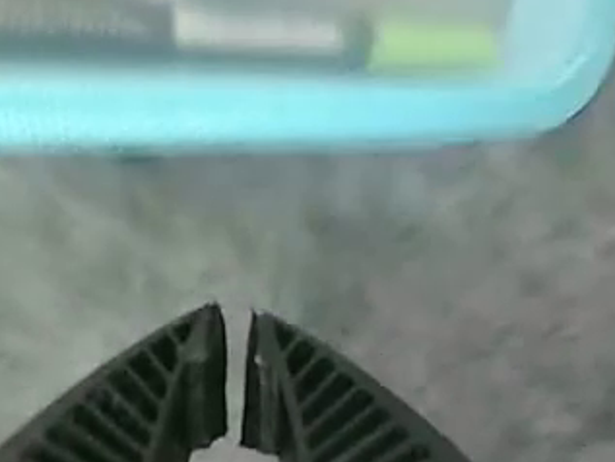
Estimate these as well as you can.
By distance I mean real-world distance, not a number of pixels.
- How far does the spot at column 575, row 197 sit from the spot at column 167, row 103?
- 8.2 centimetres.
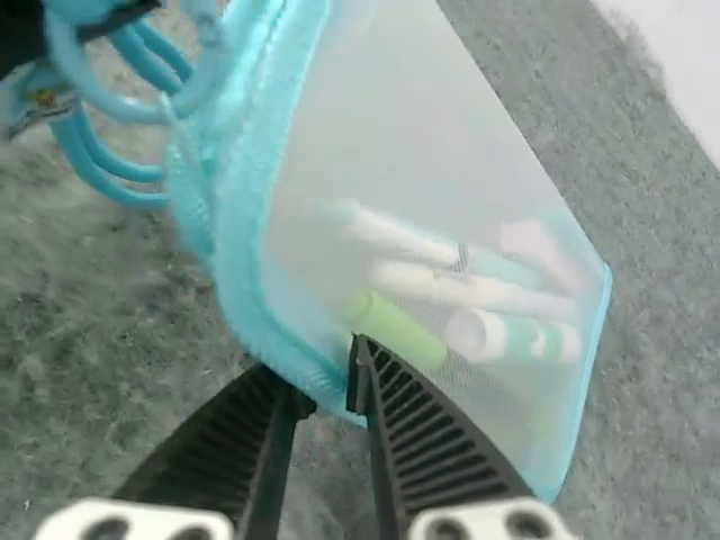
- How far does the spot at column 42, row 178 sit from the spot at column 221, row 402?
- 13.7 centimetres.
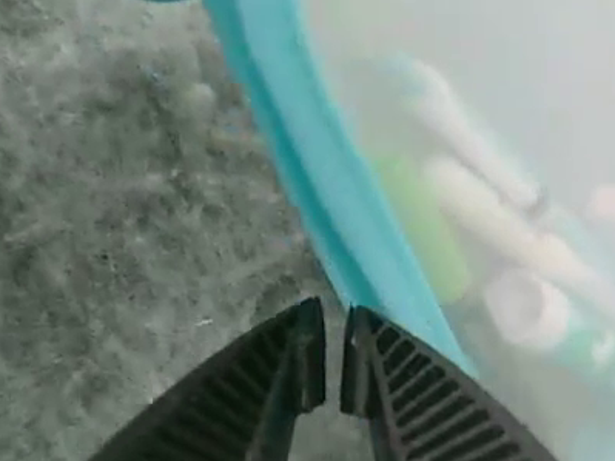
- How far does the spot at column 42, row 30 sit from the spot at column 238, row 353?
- 13.1 centimetres.
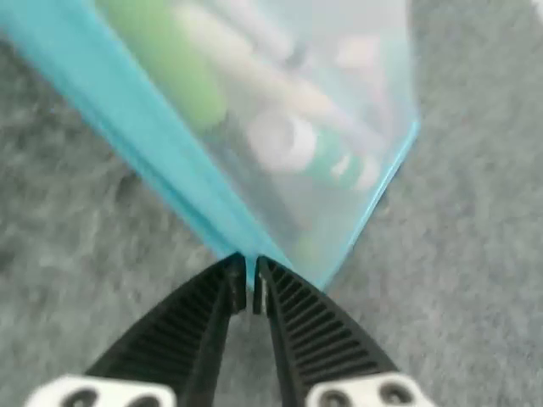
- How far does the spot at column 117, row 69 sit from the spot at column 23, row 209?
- 6.5 centimetres.
